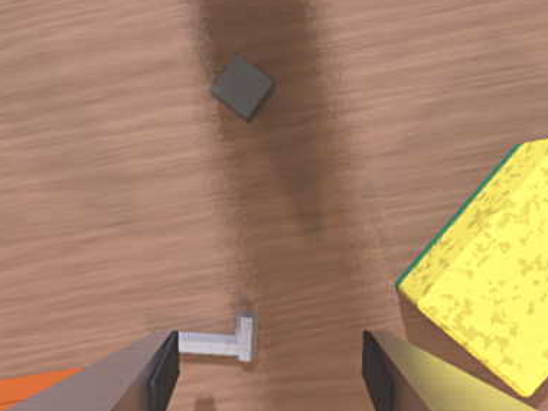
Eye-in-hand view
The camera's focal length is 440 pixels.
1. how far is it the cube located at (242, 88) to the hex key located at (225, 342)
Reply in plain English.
It's about 11.1 cm.
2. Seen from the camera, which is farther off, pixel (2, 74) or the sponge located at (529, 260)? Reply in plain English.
Pixel (2, 74), by depth.
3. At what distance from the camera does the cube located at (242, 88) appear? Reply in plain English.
18.1 cm or so.
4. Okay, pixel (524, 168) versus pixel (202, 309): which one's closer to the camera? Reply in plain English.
Should be pixel (524, 168).
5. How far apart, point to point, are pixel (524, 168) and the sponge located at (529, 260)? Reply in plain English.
Best guess: 3.6 cm.
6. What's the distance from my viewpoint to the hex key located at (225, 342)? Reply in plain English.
The depth is 19.8 cm.
